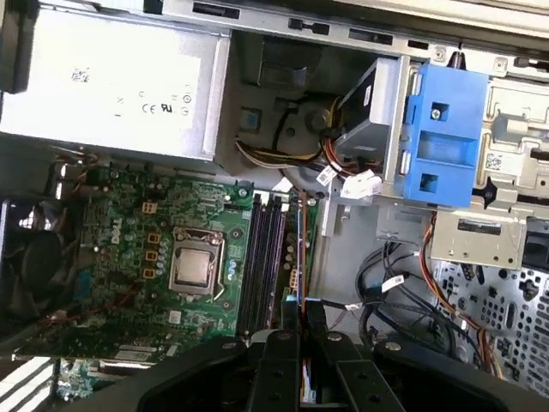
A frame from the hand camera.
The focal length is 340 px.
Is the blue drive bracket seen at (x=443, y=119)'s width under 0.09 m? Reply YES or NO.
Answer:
YES
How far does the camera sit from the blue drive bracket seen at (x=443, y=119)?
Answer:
0.205 m
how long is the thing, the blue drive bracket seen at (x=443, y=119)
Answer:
0.081 m
